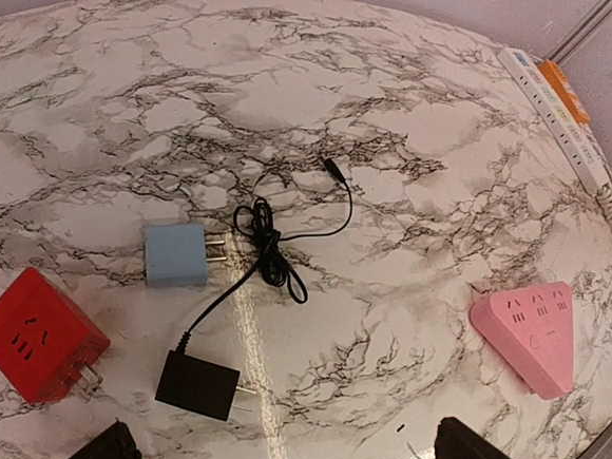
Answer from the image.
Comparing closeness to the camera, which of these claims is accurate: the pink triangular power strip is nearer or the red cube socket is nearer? the red cube socket is nearer
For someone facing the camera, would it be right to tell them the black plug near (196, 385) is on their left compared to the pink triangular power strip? no
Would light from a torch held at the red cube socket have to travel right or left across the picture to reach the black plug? right
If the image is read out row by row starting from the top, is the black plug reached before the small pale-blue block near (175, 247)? no
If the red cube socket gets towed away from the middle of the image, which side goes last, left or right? right
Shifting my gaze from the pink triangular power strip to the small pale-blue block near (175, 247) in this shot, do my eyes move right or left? left
